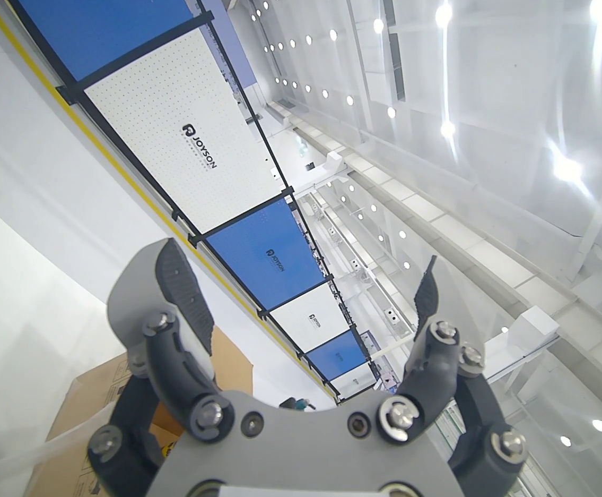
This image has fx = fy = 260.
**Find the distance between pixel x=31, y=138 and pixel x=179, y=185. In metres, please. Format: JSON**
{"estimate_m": 1.1}

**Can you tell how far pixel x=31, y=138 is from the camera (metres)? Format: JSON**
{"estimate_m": 1.3}

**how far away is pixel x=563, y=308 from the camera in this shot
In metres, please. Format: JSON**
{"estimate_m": 6.5}

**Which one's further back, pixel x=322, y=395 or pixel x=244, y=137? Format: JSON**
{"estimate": "pixel x=322, y=395"}

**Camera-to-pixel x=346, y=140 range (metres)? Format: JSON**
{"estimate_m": 14.5}

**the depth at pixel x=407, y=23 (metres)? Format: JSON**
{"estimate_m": 8.3}

